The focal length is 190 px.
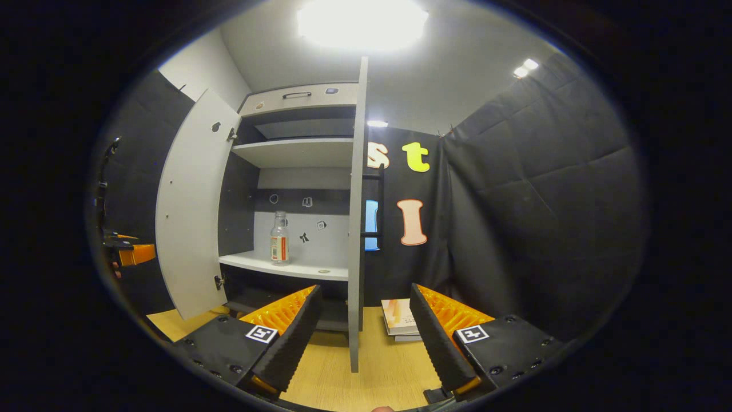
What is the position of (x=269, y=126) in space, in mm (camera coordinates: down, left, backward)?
(-426, 436, -655)

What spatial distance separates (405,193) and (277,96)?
3.094 ft

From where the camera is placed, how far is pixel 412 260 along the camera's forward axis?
3.446 feet

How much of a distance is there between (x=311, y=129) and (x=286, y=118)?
0.459ft

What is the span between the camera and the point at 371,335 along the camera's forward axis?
0.596 meters

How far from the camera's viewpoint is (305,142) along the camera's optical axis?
1.857 ft

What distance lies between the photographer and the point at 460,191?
106.9 cm

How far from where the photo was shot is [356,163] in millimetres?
265

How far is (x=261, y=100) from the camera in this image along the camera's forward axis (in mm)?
547

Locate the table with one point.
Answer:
[389, 366]

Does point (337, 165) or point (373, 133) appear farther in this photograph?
point (373, 133)

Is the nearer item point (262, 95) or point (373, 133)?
point (262, 95)

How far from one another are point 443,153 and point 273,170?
3.906 ft

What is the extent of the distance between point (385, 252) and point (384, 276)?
0.521 feet

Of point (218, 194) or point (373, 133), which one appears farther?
point (373, 133)

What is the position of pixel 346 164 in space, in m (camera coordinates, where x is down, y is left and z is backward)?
(-0.241, 0.092, -0.817)

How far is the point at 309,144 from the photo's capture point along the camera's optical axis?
58.1cm

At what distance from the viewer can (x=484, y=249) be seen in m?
0.821
